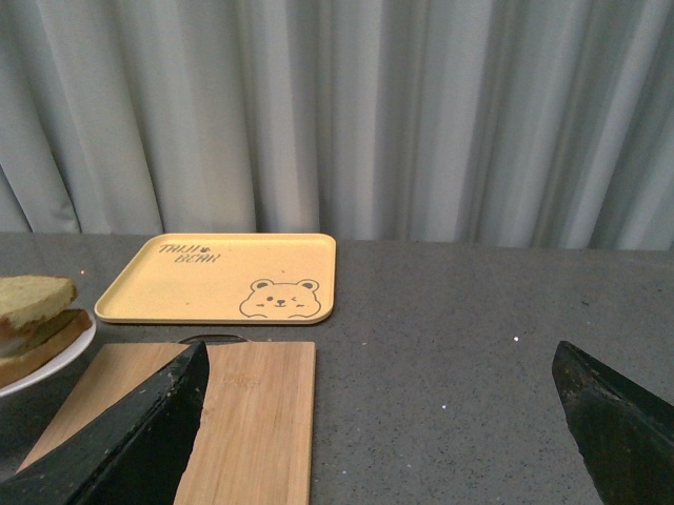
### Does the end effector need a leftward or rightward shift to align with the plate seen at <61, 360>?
Easy: left.

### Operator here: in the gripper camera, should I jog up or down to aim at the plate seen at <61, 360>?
The answer is down.

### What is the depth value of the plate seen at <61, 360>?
Approximately 35.7 cm.

